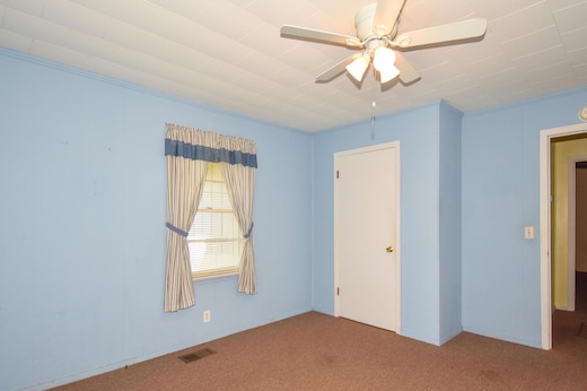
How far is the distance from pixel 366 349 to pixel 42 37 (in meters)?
3.66

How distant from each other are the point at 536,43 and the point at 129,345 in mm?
4072

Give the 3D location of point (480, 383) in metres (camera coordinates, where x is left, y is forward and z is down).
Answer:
(-1.49, 2.42, 1.50)

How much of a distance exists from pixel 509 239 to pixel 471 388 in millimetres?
1685

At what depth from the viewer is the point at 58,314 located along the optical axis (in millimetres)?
2635

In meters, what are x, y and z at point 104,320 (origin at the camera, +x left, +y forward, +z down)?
(1.61, 2.84, 1.08)

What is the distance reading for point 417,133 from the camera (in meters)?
3.52

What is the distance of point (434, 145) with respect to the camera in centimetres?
338

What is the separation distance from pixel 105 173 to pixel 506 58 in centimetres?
340

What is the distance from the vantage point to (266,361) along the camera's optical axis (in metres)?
2.97

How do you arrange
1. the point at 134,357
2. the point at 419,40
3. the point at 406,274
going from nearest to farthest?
the point at 419,40, the point at 134,357, the point at 406,274

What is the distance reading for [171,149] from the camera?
3.27 meters

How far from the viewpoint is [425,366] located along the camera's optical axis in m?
2.75

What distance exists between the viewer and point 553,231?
14.6ft

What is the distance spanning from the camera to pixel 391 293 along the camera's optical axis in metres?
3.67

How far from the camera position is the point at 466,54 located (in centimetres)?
241

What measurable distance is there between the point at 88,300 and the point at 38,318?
0.33 meters

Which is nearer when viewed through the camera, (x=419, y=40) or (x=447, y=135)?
(x=419, y=40)

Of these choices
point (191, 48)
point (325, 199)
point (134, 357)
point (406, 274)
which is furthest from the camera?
point (325, 199)

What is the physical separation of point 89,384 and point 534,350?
4.00 metres

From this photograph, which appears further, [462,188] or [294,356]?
[462,188]

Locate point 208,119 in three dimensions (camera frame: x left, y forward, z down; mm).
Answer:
(909, 3640, -815)

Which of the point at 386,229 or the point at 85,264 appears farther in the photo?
the point at 386,229
